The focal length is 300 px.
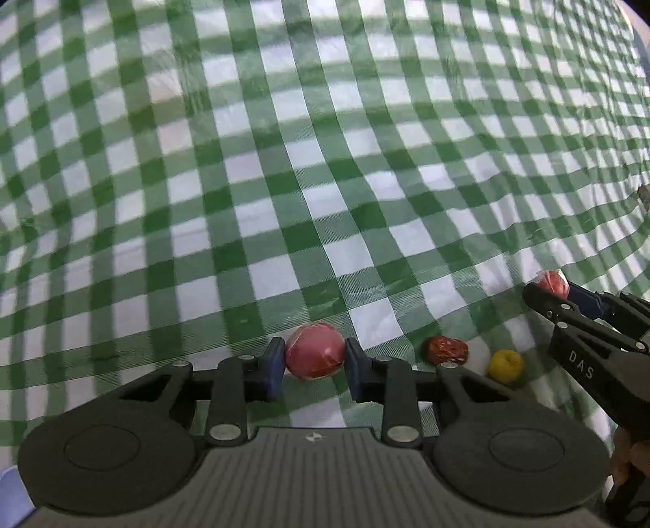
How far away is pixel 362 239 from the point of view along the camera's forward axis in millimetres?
246

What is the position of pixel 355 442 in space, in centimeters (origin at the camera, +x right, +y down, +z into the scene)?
(0.9, 3.7, 5.7)

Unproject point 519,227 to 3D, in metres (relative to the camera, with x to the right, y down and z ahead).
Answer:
(0.206, -0.042, 0.253)

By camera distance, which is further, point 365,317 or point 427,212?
point 427,212

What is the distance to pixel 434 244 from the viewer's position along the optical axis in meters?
0.246

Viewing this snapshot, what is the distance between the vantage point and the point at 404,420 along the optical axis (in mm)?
64

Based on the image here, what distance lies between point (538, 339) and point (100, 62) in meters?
0.496

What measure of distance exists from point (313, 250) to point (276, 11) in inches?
10.30

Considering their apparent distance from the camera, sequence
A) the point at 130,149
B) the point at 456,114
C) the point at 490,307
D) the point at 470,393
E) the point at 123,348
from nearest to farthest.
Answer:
the point at 470,393 < the point at 123,348 < the point at 490,307 < the point at 130,149 < the point at 456,114

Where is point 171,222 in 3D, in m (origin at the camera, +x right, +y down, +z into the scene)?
(-0.131, -0.043, 0.250)

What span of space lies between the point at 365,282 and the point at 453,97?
270mm

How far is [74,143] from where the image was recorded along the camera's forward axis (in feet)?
0.732

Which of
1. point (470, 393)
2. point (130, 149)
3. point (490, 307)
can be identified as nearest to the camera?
point (470, 393)

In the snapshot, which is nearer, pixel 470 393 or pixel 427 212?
pixel 470 393

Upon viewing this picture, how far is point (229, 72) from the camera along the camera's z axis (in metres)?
0.254

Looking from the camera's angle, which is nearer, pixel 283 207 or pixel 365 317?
pixel 365 317

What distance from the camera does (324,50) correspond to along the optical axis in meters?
0.266

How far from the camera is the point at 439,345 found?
19.3 centimetres

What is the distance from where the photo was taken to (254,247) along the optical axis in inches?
9.45

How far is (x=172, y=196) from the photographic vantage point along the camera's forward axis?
0.260 meters

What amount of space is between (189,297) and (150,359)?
57mm

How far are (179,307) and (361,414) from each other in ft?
0.503

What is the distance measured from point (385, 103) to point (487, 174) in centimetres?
13.8
